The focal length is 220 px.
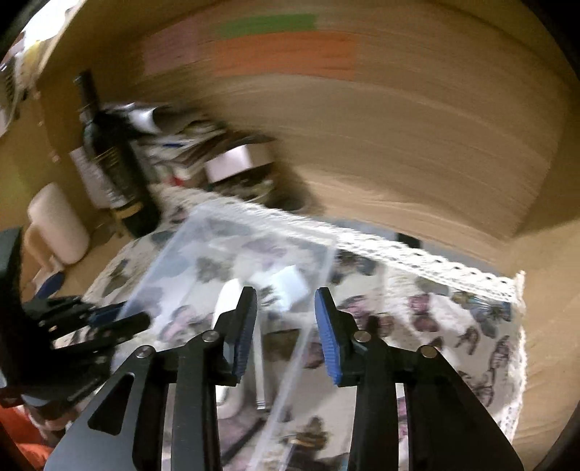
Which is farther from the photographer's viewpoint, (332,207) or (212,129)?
(332,207)

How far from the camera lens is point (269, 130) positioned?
0.309 meters

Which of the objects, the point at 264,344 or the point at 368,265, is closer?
the point at 264,344

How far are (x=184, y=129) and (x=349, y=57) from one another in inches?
10.29

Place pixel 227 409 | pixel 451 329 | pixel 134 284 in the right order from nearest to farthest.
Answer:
1. pixel 227 409
2. pixel 451 329
3. pixel 134 284

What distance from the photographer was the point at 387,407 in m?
0.043

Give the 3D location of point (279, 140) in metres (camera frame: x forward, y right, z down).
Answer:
(0.315, -0.008, -0.152)

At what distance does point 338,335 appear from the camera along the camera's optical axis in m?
0.078

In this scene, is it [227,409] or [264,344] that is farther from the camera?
[264,344]

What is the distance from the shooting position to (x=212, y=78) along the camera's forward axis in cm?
27.0

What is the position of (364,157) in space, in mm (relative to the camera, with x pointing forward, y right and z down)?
(280, 110, -115)

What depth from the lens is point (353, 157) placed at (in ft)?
0.945

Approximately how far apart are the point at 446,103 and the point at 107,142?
435 mm

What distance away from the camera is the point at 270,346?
0.207m

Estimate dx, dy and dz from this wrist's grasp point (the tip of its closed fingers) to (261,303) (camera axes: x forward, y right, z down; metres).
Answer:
(0.099, -0.026, 0.031)

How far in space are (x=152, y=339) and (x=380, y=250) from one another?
0.988ft

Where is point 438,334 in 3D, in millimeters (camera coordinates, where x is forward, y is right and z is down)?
(200, 181, 111)

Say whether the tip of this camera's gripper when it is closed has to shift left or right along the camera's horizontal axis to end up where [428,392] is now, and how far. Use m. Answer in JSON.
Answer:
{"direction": "right", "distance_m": 0.043}

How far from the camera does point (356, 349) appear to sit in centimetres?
7.2

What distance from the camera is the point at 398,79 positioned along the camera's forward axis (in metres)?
0.184

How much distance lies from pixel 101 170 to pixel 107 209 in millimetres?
202

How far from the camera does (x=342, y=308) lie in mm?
236

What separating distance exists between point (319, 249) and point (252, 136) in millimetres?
189

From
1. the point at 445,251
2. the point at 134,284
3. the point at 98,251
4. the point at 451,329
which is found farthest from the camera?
the point at 98,251

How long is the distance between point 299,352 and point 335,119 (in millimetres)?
282

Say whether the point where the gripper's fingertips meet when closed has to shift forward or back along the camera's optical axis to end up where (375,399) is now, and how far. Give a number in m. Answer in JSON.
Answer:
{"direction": "back", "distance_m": 0.083}

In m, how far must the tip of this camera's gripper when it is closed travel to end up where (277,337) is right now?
0.107
